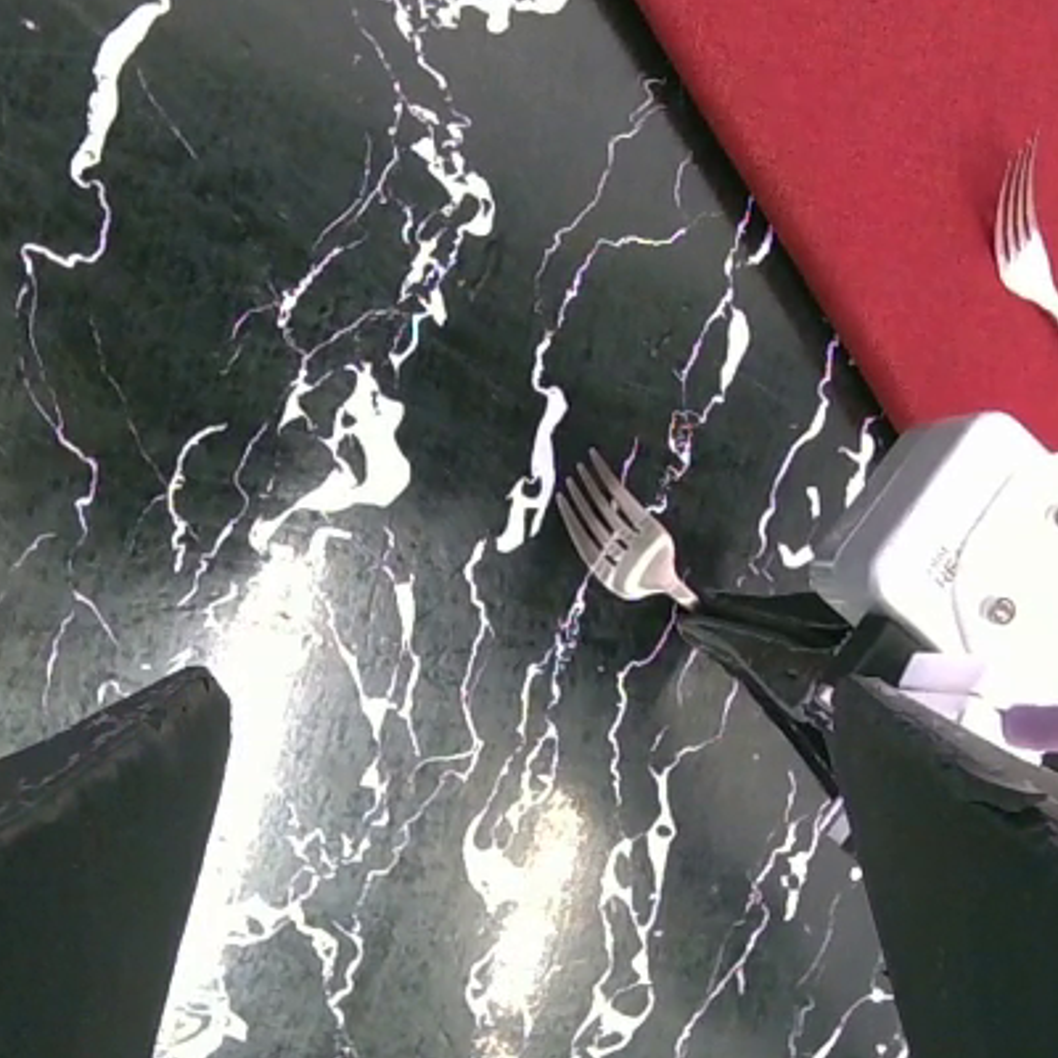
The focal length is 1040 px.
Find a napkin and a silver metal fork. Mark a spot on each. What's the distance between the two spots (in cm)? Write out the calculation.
Napkin: pixel (871, 62), depth ≈ 34.8 cm
Silver metal fork: pixel (625, 543), depth ≈ 33.3 cm
Difference in the image plane ≈ 18.5 cm
Depth difference = 34.8 - 33.3 = 1.5 cm
Distance = √(difference in the image plane² + depth difference²) = √(18.5² + 1.5²) = 18.6 cm
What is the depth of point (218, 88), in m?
0.261
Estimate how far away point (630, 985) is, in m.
0.358
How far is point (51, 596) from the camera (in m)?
0.258
